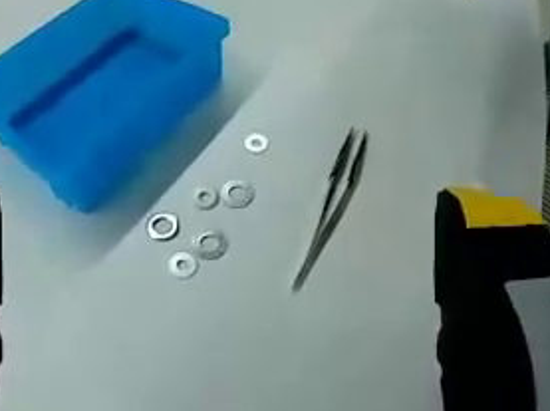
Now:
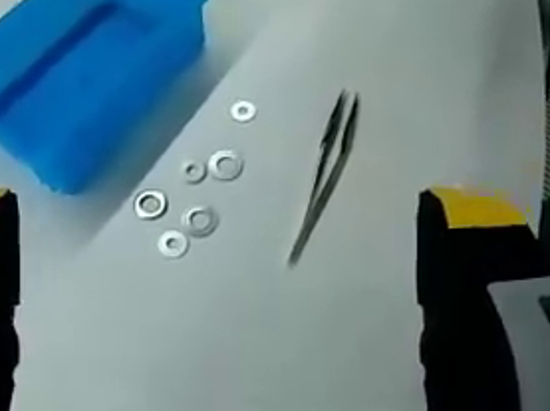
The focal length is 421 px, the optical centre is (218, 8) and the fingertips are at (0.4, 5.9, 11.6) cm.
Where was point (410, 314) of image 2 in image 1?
[422, 327]
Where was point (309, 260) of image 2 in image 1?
[314, 286]
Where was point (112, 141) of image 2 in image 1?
[128, 164]
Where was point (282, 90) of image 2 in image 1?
[295, 125]
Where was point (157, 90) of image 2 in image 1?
[174, 118]
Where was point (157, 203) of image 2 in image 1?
[170, 225]
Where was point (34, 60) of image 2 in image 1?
[56, 80]
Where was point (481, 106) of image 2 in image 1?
[486, 146]
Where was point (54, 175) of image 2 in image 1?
[70, 193]
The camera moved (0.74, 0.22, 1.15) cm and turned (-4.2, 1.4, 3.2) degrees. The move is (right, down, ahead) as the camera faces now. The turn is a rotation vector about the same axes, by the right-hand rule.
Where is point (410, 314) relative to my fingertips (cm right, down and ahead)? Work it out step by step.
In image 1: (422, 327)
Lens distortion: too large to triangulate
Depth by eye ≈ 15.4 cm
Right of the camera ≈ 9.7 cm
Down from the camera ≈ 15.4 cm
Offset = (right, down, depth) − fingertips = (9.7, 15.4, 15.4) − (0.4, 5.9, 11.6) = (9.3, 9.5, 3.8) cm
If I closed now, would that point be between the fingertips? no
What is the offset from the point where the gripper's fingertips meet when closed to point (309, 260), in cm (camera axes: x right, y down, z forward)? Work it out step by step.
In image 1: (314, 286)
Lens distortion: too large to triangulate
Depth by eye ≈ 18.8 cm
Right of the camera ≈ 4.8 cm
Down from the camera ≈ 13.2 cm
Offset = (right, down, depth) − fingertips = (4.8, 13.2, 18.8) − (0.4, 5.9, 11.6) = (4.4, 7.3, 7.2) cm
If I closed now, would that point be between the fingertips? no
